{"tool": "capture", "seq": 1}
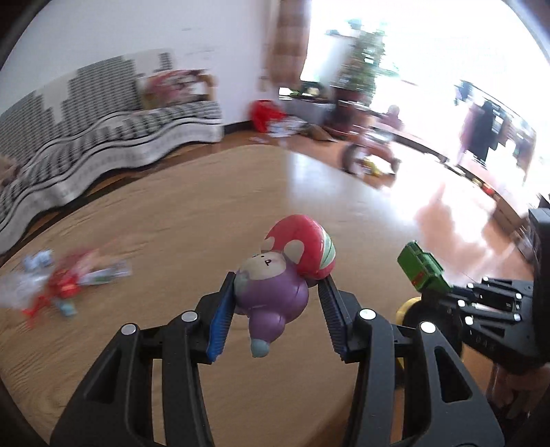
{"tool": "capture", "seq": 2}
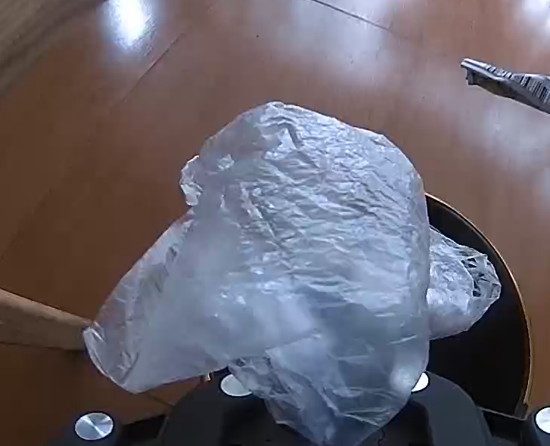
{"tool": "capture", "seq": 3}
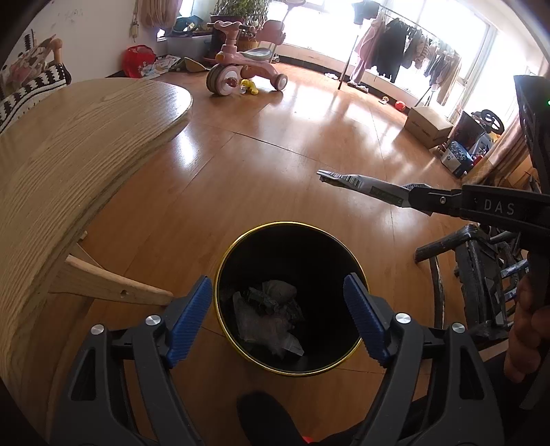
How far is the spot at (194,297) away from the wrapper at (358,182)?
about 0.5 feet
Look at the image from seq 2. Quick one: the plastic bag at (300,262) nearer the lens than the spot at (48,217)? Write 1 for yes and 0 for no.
1
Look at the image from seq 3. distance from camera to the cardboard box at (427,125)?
about 4.9 feet
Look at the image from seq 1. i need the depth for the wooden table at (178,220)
about 1.0 feet
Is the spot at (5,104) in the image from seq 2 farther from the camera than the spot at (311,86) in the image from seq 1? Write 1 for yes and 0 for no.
0
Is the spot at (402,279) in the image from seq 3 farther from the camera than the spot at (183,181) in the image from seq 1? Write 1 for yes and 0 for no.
1
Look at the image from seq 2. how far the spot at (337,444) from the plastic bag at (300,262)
about 0.1 feet
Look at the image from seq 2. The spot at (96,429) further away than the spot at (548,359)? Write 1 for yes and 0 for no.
0
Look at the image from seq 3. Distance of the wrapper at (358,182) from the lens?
about 0.6 feet
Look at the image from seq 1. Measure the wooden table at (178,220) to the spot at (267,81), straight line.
about 7.6 feet
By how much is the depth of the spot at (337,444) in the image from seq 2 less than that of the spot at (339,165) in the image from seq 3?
2.9 feet
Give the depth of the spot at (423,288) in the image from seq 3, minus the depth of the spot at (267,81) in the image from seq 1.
-4.4 feet
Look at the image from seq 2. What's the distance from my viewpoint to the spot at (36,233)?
about 1.8 feet
